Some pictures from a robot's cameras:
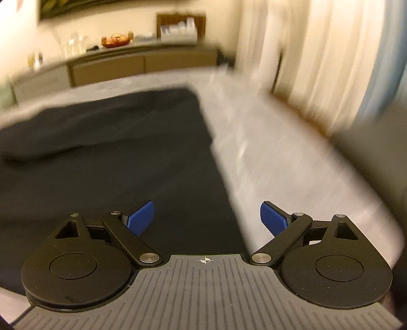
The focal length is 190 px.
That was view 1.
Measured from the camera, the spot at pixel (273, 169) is 27.9 centimeters away.
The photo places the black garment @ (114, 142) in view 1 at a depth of 28.6 centimeters.
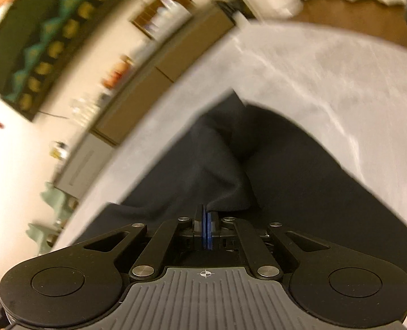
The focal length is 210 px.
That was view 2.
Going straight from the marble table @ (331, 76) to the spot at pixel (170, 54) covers 116.6 centimeters.
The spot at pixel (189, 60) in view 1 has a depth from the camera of 128.1 centimeters.
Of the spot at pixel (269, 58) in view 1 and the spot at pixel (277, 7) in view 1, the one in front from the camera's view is the spot at pixel (277, 7) in view 1.
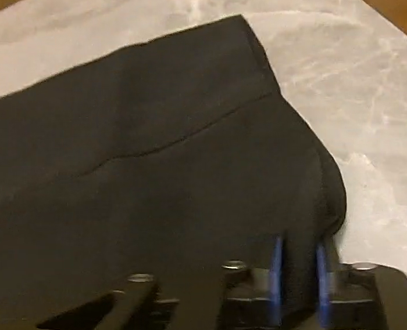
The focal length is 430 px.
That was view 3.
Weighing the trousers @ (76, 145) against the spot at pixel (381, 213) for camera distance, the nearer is the spot at pixel (381, 213).
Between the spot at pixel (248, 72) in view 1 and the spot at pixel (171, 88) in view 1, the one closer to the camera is the spot at pixel (171, 88) in view 1.
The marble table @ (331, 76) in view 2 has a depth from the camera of 19.5 centimeters.
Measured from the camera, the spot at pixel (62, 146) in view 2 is 143.1 centimeters away.
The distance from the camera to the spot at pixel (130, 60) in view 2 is 125.4 centimeters.
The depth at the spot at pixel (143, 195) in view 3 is 17.1 centimeters.
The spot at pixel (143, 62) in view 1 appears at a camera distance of 117.2 centimeters.
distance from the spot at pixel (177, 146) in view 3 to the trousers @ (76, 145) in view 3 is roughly 5.1 centimeters
